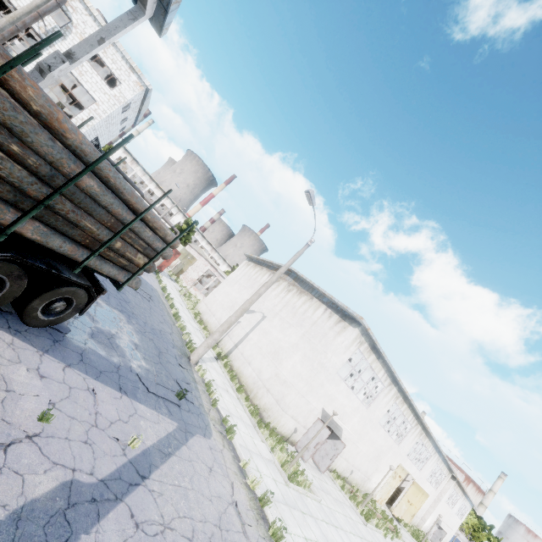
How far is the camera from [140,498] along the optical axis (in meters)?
4.74

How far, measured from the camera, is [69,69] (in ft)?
25.8

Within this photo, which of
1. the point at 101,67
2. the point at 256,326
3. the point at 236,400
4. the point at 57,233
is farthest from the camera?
the point at 101,67

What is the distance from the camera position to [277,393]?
15.9m

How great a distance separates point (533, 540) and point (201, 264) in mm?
109551

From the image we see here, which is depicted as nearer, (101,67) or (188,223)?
(101,67)

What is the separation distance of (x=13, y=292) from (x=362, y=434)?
22203mm

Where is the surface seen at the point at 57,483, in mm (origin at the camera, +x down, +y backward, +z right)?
(2998, -3830, -3022)

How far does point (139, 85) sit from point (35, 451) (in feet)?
90.9

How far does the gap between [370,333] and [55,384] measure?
1501cm

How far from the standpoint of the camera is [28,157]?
3838 mm

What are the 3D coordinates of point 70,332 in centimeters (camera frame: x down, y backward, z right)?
(159, -703, -520)

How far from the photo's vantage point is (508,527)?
246 ft

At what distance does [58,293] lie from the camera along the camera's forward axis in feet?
19.3

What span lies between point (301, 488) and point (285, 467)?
111 centimetres

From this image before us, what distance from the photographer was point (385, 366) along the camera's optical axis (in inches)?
742

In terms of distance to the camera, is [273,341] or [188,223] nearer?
[273,341]

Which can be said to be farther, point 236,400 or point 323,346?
point 323,346

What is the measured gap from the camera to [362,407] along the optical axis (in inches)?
746

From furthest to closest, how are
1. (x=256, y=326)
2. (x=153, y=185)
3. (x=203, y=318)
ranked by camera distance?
(x=153, y=185) → (x=203, y=318) → (x=256, y=326)

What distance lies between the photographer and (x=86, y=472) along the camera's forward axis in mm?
4324

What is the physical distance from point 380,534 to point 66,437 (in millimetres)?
20803

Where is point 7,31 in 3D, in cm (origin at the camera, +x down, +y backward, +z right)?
(-1585, -1795, -1748)
